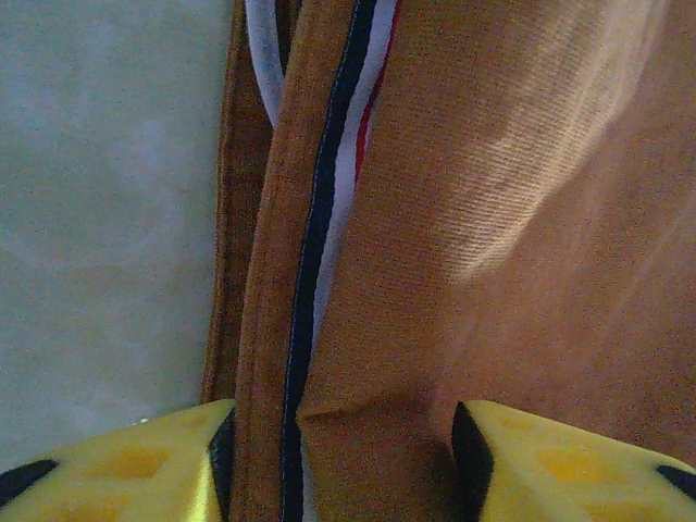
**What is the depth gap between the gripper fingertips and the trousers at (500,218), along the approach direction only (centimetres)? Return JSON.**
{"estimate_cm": 1.4}

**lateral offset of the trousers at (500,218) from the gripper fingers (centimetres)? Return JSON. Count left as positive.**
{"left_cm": -3.1}

